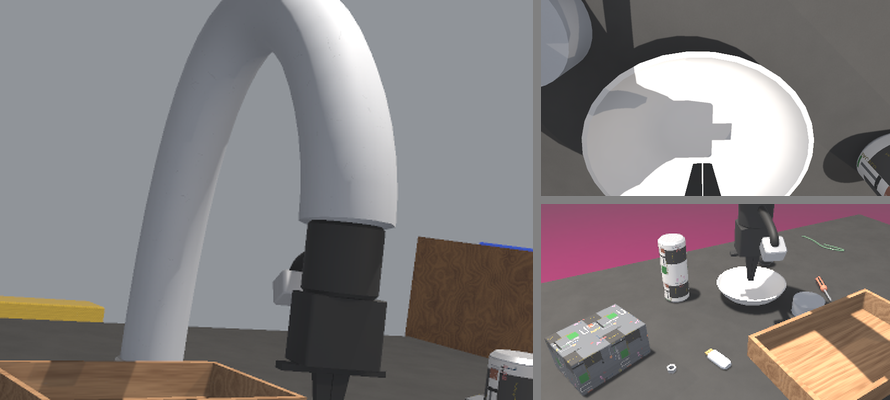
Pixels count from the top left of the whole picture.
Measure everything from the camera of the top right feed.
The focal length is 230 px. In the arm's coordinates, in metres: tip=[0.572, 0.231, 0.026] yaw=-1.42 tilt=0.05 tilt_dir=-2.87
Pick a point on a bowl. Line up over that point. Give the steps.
Bowl: at (697, 126)
Where the gripper would land: (701, 133)
Offset right in the image ≈ -0.004 m
Offset up in the image ≈ 0.007 m
Image right, in the arm's axes = (cos(yaw), sin(yaw)) = (cos(-1.42), sin(-1.42)) = (0.150, -0.989)
Image up, in the arm's axes = (-sin(yaw), cos(yaw)) = (0.989, 0.150)
Move = offset right × image right + offset up × image up = -0.004 × (0.150, -0.989) + 0.007 × (0.989, 0.150) = (0.006, 0.005) m
Goal = tip + move = (0.572, 0.231) + (0.006, 0.005) = (0.578, 0.236) m
Length of the move = √(0.006² + 0.005²) = 0.008 m
Lined up to begin with (within 0.02 m)? 0.008 < 0.02, so yes
